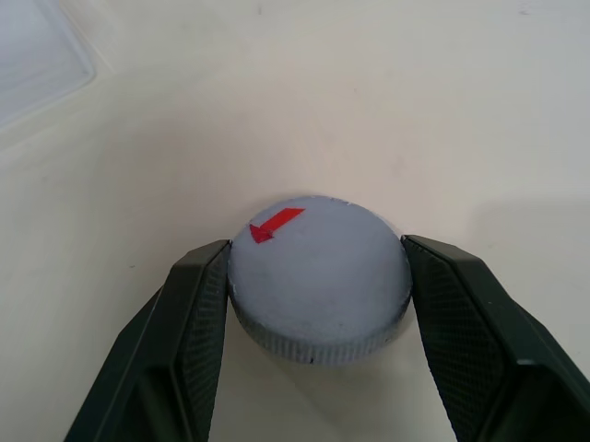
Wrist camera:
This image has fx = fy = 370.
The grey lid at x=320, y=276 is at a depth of 3.4in.
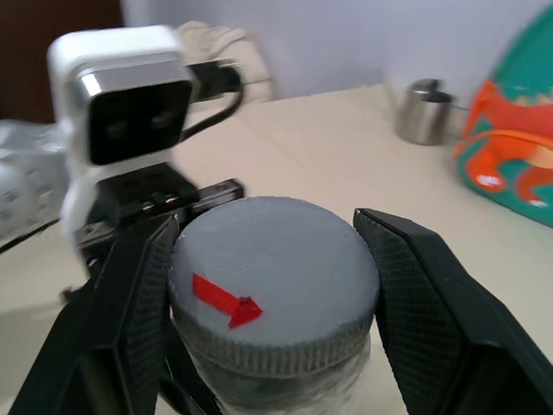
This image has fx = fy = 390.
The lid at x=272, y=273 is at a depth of 3.3in.
